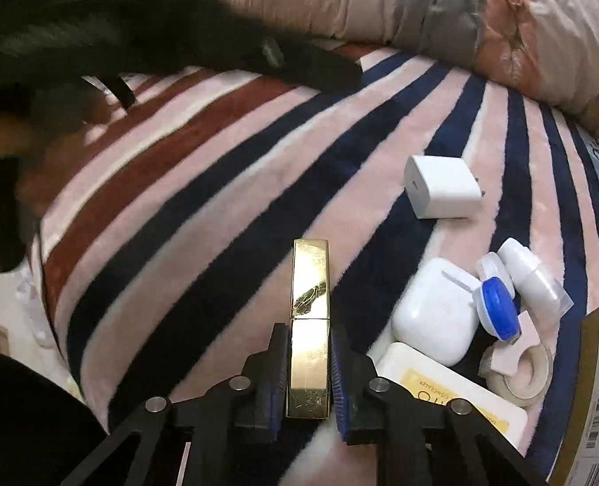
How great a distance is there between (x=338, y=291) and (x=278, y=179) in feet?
0.313

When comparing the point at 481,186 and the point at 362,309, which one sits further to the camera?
the point at 481,186

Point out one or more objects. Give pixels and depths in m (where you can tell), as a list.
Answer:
- white earbud case [435, 311]: 0.111 m
- white-and-yellow flat pack [451, 395]
- glossy gold rectangular tube [309, 315]: 0.119 m
- tape roll [521, 373]: 0.097 m

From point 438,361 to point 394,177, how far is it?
0.428ft

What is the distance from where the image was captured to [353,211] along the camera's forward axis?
6.68 inches

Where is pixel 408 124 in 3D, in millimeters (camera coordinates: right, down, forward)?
(103, -116, 229)

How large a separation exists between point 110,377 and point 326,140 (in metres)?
0.235

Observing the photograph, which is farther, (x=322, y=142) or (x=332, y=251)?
(x=322, y=142)

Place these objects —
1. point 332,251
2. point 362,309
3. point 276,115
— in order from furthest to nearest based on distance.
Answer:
point 276,115 > point 332,251 > point 362,309

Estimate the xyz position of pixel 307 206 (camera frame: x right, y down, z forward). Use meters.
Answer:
(0.005, -0.023, 0.175)

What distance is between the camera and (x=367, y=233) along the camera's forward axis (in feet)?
0.523

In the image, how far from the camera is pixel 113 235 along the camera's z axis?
180mm

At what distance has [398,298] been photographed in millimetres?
134

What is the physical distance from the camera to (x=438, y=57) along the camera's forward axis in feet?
1.209

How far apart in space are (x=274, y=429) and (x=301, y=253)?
3.50 inches

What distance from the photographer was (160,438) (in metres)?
0.050

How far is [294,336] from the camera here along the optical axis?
114 mm

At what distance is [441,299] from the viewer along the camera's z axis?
0.114 meters
